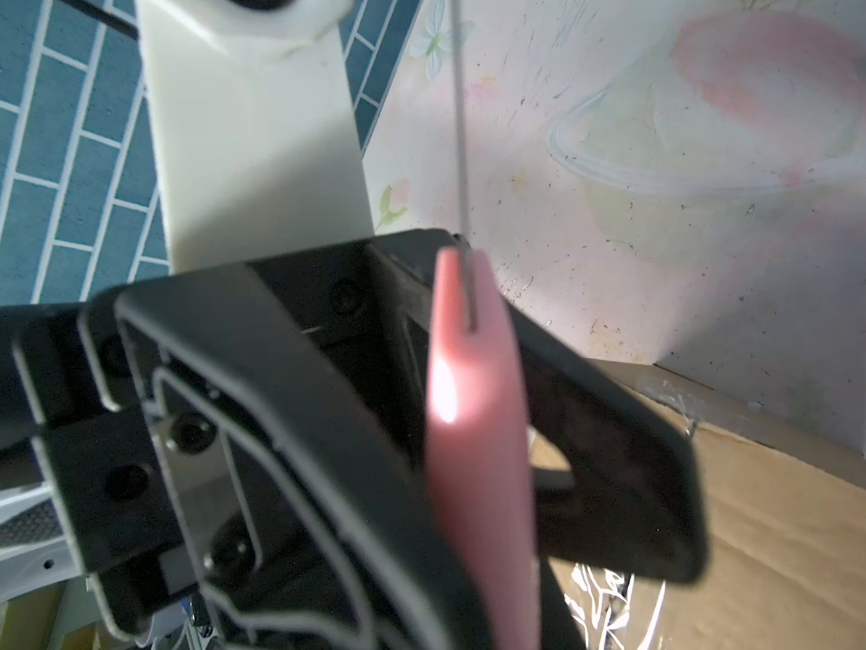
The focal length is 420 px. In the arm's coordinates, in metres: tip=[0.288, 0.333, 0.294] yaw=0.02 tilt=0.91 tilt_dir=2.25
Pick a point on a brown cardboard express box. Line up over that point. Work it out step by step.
Brown cardboard express box: pixel (814, 531)
Where the gripper would land: (706, 444)
Gap right in the picture ≈ 0.061 m
Gap up in the picture ≈ -0.011 m
Picture right, in the arm's axes = (cos(yaw), sin(yaw)) = (cos(0.02), sin(0.02)) = (1.000, 0.020)
Picture up, in the arm's axes = (-sin(yaw), cos(yaw)) = (-0.020, 1.000)
Move = gap right × picture right + gap up × picture up = 0.061 × (1.000, 0.020) + (-0.011) × (-0.020, 1.000) = (0.061, -0.010) m
New position = tip + move = (0.288, 0.333) + (0.061, -0.010) = (0.349, 0.323) m
Distance to move = √(0.061² + (-0.010)²) = 0.062 m
Lined up to begin with (within 0.02 m)? 0.062 ≥ 0.02, so no
